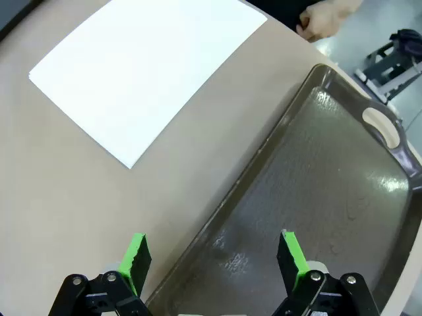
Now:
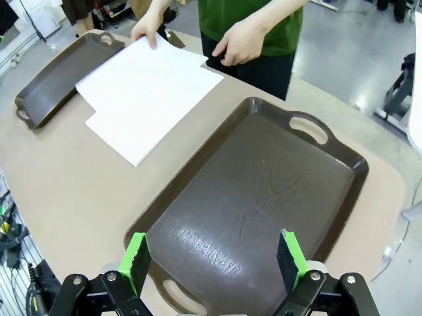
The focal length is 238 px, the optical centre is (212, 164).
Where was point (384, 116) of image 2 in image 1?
[364, 79]
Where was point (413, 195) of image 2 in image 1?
hidden
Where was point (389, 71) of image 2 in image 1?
[373, 35]
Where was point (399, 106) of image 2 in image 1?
[380, 74]
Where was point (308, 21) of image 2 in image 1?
out of view
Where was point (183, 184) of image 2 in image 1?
[229, 209]
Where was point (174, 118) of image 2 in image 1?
[194, 74]
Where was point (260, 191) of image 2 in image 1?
[333, 216]
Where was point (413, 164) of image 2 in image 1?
hidden
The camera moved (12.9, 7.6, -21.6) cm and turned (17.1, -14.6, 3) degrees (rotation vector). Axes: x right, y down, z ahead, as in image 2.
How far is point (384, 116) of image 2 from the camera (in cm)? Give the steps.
In image 1: (364, 79)
Lens distortion: too large to triangulate
Depth ≈ 143.3 cm
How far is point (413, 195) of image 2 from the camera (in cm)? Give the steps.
In image 1: hidden, so can't triangulate
Depth ≈ 114.7 cm
